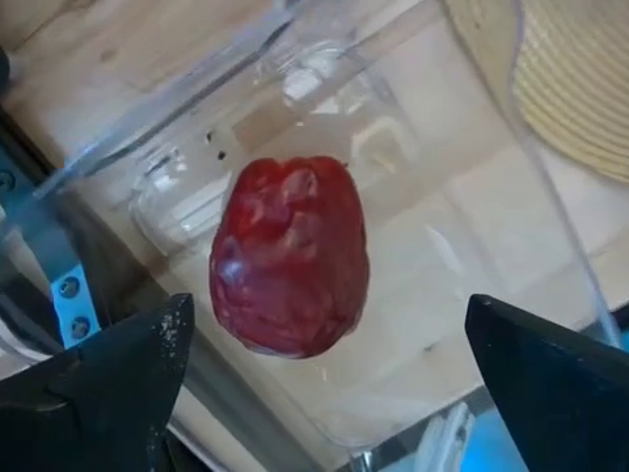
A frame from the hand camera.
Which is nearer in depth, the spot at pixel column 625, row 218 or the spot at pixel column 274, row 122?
The spot at pixel column 274, row 122

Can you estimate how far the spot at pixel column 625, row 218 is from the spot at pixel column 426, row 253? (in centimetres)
12.7 cm

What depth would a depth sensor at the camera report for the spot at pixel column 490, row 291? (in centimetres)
27.0 cm

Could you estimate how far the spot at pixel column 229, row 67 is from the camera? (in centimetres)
20.1 cm

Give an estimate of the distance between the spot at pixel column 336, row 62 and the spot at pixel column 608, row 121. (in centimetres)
15.8 cm

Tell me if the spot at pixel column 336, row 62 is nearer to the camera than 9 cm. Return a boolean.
False

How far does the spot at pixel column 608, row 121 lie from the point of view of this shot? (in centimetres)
24.1 cm

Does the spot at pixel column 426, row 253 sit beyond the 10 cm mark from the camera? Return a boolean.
True

